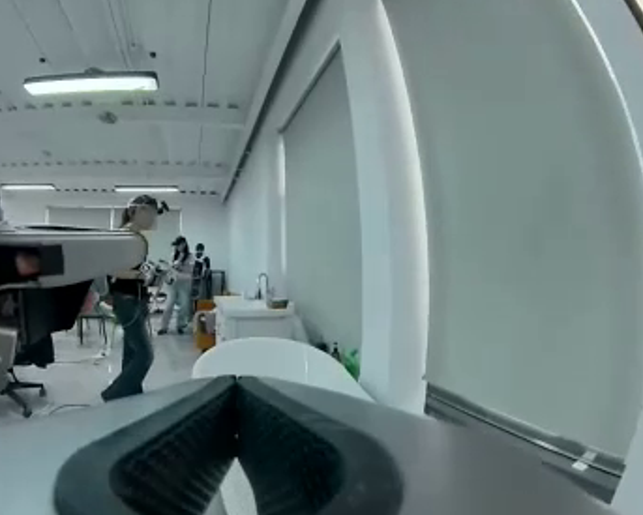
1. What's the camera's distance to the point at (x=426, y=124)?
4 feet
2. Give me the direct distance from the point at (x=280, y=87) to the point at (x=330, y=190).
4 feet
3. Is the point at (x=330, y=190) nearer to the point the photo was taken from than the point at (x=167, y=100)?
yes
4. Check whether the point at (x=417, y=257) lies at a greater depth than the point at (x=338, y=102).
no
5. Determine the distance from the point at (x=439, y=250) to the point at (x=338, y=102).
4 feet
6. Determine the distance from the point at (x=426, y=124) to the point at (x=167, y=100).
8 feet
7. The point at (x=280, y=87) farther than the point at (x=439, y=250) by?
4 feet
